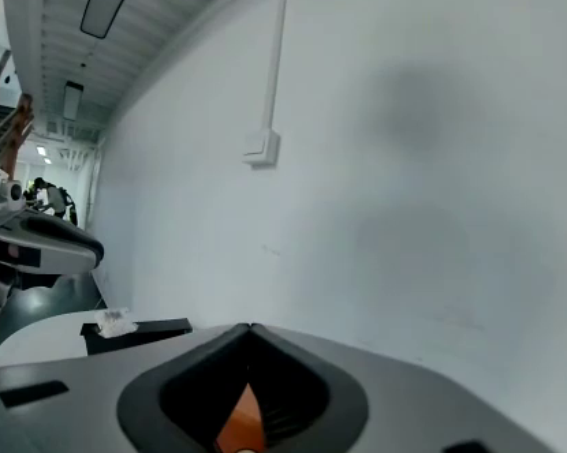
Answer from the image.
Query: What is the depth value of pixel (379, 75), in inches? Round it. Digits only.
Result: 15
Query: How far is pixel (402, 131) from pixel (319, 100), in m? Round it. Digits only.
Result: 0.21
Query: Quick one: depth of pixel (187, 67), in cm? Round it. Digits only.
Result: 87
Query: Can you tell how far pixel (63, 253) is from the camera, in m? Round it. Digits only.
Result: 0.11
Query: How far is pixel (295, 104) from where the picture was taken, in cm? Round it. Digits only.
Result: 50
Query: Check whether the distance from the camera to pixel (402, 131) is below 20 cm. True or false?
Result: false
